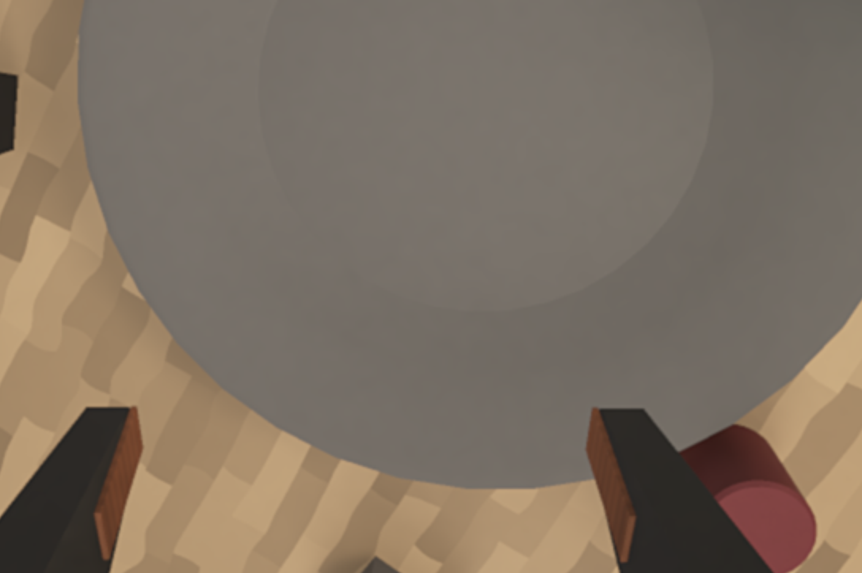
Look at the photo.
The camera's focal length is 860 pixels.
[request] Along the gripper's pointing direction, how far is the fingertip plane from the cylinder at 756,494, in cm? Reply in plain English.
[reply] The gripper's remaining advance to be level with the cylinder at 756,494 is 9.0 centimetres.
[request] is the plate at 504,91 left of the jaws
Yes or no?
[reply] No
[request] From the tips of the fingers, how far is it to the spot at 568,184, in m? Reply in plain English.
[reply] From the fingertips, the distance to the spot at 568,184 comes to 0.163 metres.
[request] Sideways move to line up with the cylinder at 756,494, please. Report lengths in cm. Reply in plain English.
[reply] Centering the tool tip on the cylinder at 756,494 calls for a sideways translation of 10.7 centimetres to the right.
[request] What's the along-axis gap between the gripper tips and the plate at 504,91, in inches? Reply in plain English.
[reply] The axial distance from the jaws to the plate at 504,91 is 6.1 inches.
